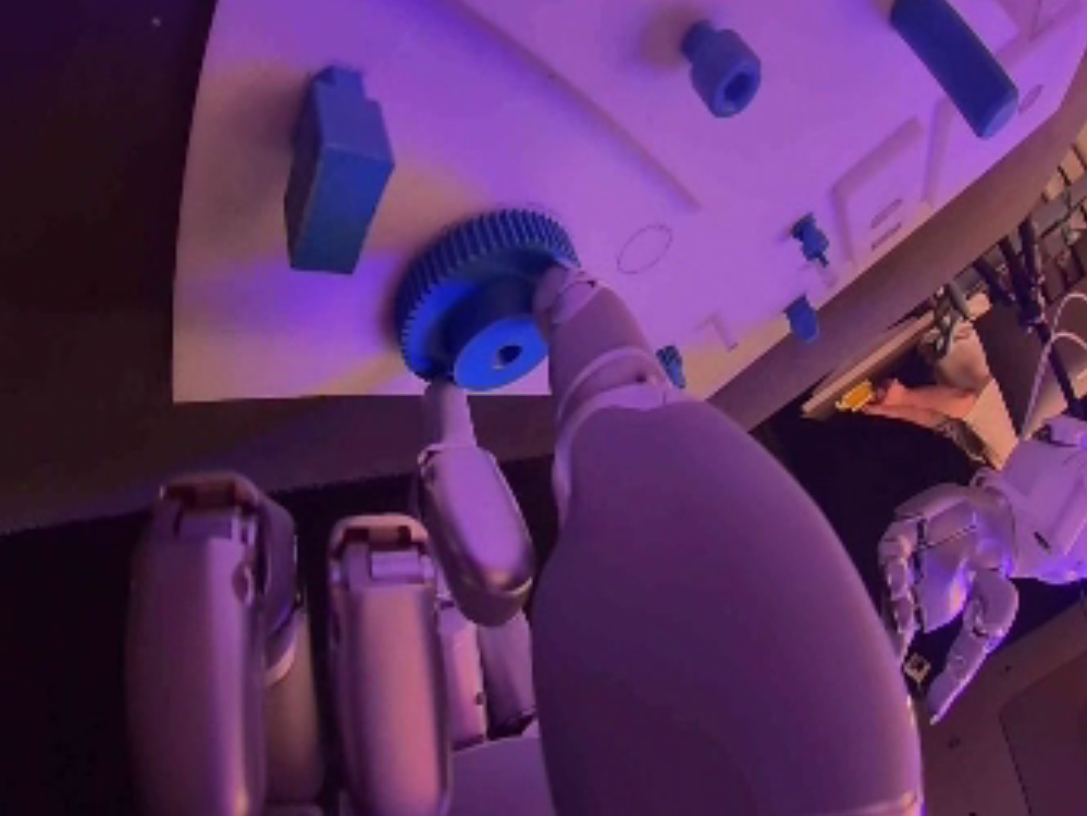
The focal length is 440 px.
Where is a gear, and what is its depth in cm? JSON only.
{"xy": [481, 298], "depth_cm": 11.4}
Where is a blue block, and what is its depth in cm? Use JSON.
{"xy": [337, 168], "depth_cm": 5.3}
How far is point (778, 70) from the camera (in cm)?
8.8
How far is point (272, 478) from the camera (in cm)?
16.9
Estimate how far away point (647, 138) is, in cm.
9.4
